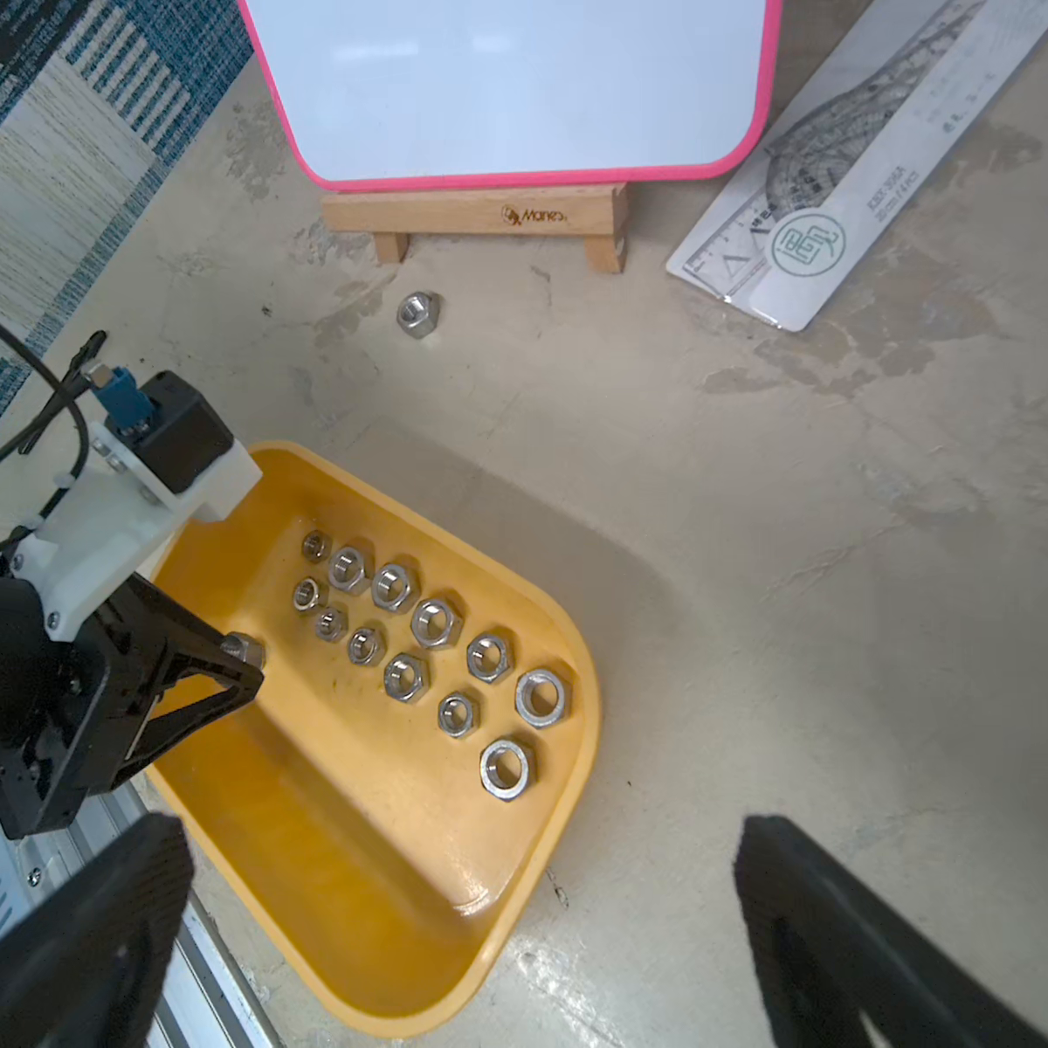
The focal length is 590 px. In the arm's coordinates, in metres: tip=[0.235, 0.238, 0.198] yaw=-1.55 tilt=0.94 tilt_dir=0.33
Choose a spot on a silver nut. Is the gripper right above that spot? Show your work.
Silver nut: pixel (503, 766)
Spot straight below the gripper: (630, 821)
Gap right in the image ≈ -0.057 m
Gap up in the image ≈ 0.021 m
Image right, in the arm's axes = (cos(yaw), sin(yaw)) = (cos(-1.55), sin(-1.55)) = (0.021, -1.000)
Image up, in the arm's axes = (-sin(yaw), cos(yaw)) = (1.000, 0.021)
Move = gap right × image right + gap up × image up = -0.057 × (0.021, -1.000) + 0.021 × (1.000, 0.021) = (0.020, 0.057) m
Goal = tip + move = (0.235, 0.238) + (0.020, 0.057) = (0.255, 0.295) m
Length of the move = √(0.020² + 0.057²) = 0.060 m
Lined up (within 0.02 m)? 0.060 ≥ 0.02, so no
